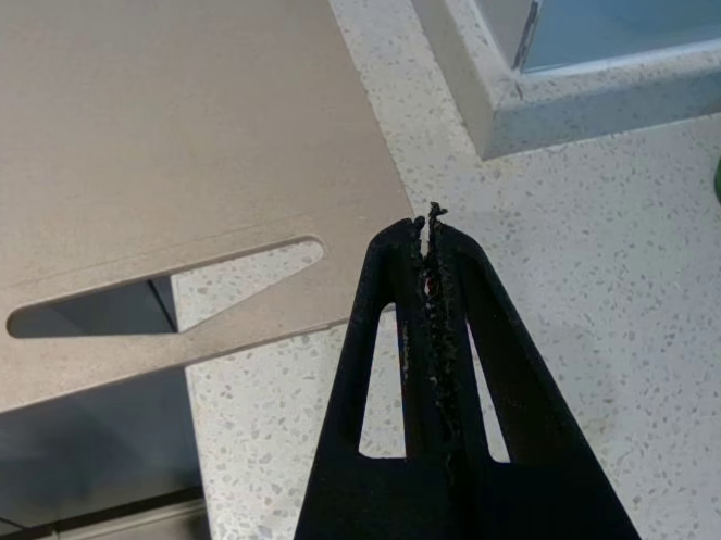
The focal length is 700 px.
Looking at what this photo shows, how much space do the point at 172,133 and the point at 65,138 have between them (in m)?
0.057

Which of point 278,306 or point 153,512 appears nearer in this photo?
point 278,306

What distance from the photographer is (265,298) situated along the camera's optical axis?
1.073 feet

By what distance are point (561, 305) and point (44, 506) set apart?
871mm

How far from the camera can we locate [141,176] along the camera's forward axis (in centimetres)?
36.0

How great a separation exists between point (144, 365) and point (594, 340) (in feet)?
0.676

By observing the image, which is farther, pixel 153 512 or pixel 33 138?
pixel 153 512

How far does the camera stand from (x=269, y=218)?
34.8 centimetres

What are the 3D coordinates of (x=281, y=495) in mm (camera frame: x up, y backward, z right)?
(-96, -295, -33)

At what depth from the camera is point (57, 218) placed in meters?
0.347

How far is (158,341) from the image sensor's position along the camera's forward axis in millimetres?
317

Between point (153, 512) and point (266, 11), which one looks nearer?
point (266, 11)

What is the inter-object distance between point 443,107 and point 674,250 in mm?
143

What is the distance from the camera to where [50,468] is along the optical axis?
79.5 cm

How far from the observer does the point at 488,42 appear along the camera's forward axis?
0.348 m

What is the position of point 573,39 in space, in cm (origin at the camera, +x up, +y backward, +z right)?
(10.9, -32.9, 10.1)

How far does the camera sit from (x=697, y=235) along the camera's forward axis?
35.3 cm
